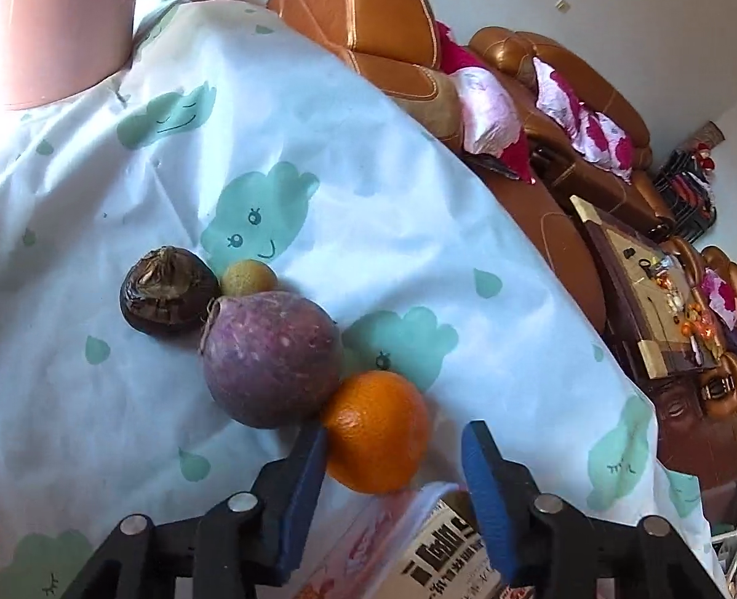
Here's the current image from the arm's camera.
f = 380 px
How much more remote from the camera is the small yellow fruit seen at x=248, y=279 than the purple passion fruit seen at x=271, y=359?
3.9 centimetres
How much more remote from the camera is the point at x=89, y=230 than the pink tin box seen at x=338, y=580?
4.9 centimetres
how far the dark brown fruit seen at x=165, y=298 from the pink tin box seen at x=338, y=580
11.8 centimetres
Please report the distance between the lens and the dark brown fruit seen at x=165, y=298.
13.0 centimetres
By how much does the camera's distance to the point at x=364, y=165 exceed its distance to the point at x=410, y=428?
4.5 centimetres
